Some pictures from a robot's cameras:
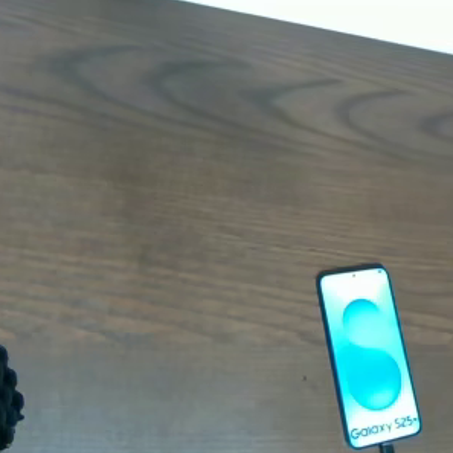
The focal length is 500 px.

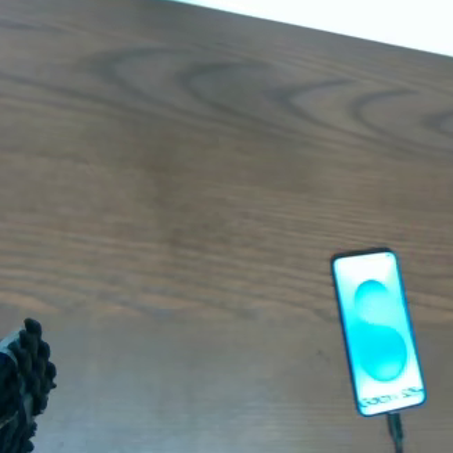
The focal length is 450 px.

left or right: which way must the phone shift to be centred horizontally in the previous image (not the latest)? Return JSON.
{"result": "left"}
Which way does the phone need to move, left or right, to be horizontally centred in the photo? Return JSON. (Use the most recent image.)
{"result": "left"}
